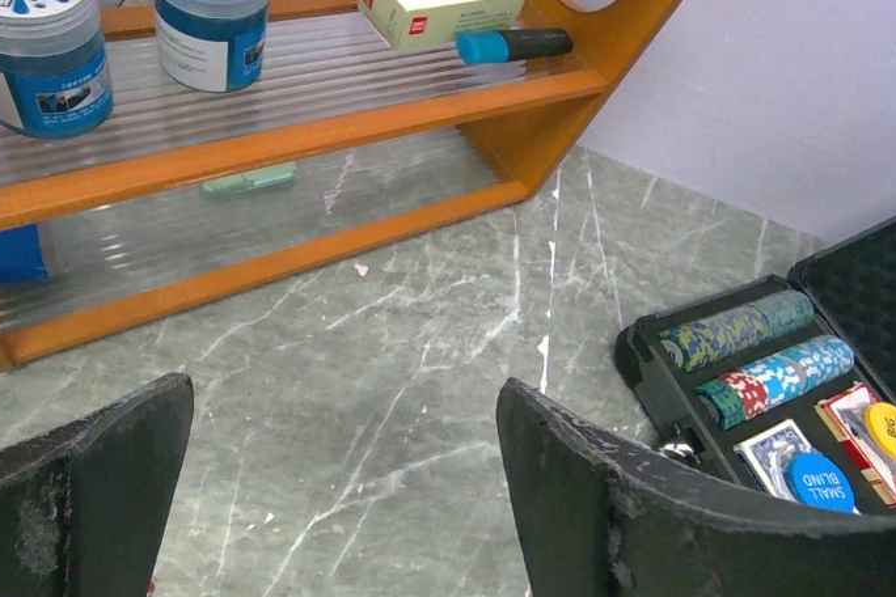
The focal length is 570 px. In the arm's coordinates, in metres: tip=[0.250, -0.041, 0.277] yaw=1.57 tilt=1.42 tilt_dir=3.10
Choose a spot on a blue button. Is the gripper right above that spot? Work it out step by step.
Blue button: pixel (819, 487)
Spot straight below the gripper: (248, 542)
Offset right in the picture: about 0.404 m
Offset up in the picture: about 0.042 m
Picture right, in the arm's axes = (cos(yaw), sin(yaw)) = (cos(1.57), sin(1.57)) = (0.001, 1.000)
Picture up, in the arm's axes = (-sin(yaw), cos(yaw)) = (-1.000, 0.001)
Move = offset right * picture right + offset up * picture up = 0.404 * (0.001, 1.000) + 0.042 * (-1.000, 0.001) = (-0.042, 0.404) m
Target = tip + move = (0.250, -0.041) + (-0.042, 0.404) = (0.208, 0.363) m
Length of the move = sqrt((-0.042)^2 + 0.404^2) = 0.406 m
Lined up (within 0.02 m)? 0.406 >= 0.02, so no
